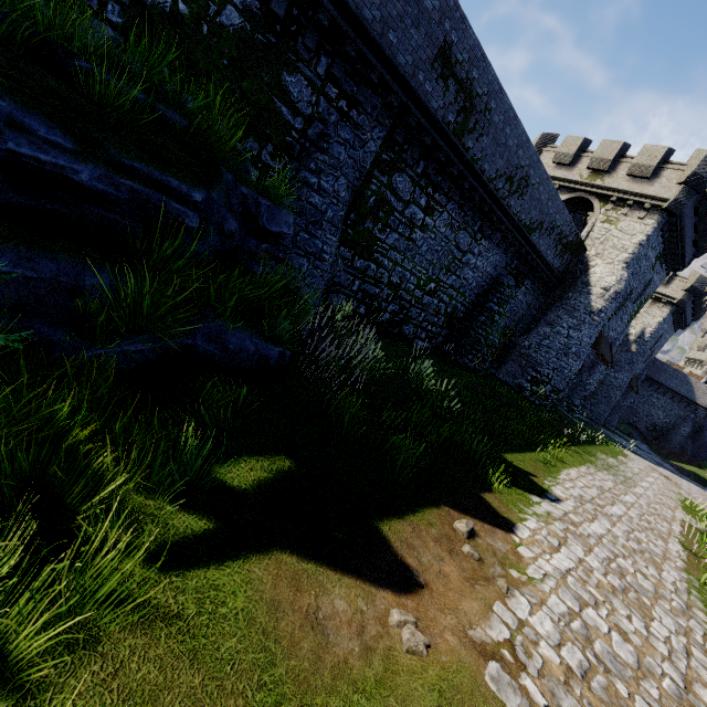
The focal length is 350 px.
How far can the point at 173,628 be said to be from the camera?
227 cm

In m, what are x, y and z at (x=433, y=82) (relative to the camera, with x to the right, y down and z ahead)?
(2.56, -8.65, 11.28)

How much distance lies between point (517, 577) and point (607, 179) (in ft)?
90.7

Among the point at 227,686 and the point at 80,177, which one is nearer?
the point at 227,686

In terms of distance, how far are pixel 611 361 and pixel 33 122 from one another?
34.6 metres

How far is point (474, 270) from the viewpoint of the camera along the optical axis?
18531 mm

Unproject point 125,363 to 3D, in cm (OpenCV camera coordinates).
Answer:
(-264, 12, 409)

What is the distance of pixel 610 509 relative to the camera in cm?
906

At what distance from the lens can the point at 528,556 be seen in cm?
519

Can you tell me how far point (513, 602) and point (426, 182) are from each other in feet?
45.1

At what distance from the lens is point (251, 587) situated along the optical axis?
9.15 ft

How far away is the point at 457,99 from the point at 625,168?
58.1 ft

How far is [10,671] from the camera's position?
1.70m

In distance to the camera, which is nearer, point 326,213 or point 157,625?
point 157,625

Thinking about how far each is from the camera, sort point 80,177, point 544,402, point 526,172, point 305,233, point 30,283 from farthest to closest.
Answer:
1. point 544,402
2. point 526,172
3. point 305,233
4. point 80,177
5. point 30,283

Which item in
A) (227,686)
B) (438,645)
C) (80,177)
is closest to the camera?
(227,686)

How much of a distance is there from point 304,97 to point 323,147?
1290 millimetres

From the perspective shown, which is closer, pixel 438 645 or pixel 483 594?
pixel 438 645

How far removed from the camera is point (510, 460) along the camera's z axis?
9.04 metres

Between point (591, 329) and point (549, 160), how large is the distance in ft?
43.2

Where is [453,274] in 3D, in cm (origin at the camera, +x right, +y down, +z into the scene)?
(502, -396, 1773)

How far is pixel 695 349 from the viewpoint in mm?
53406

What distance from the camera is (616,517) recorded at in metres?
8.75
